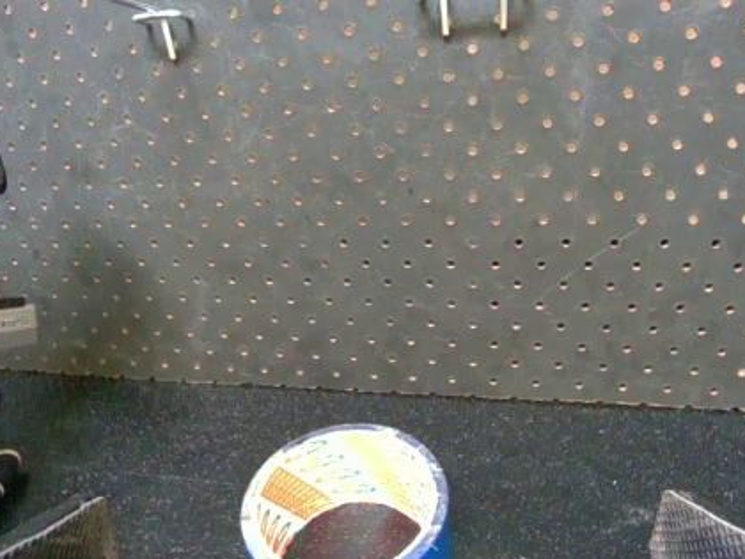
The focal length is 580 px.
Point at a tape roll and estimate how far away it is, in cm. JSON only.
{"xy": [345, 506], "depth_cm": 30.9}
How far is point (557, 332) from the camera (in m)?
0.35
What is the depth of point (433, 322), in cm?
36.6
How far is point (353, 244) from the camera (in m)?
0.35
